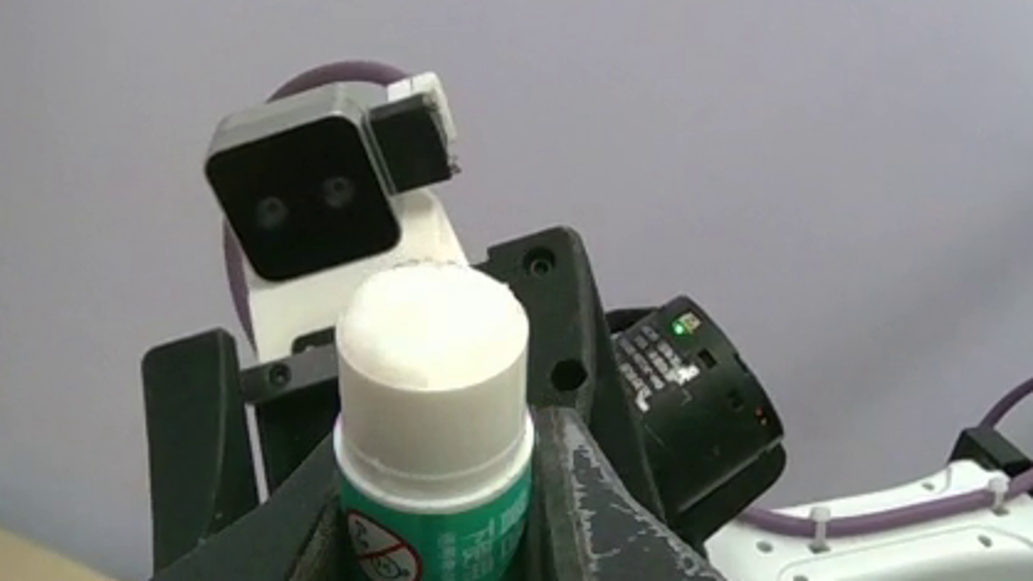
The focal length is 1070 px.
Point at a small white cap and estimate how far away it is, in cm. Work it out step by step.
Position in the image: (431, 335)
Edges: (432, 265), (432, 505)
Size in pixels = 505 - 265 = 240 px
Actual size ≈ 2.2 cm
Distance = focal length * actual size / size in pixels = 1070 * 2.2 / 240 = 9.8 cm
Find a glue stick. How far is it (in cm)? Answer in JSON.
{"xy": [431, 433], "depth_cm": 9.4}
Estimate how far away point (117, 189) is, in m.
0.717
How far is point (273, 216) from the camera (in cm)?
27.4
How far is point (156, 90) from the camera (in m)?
0.696
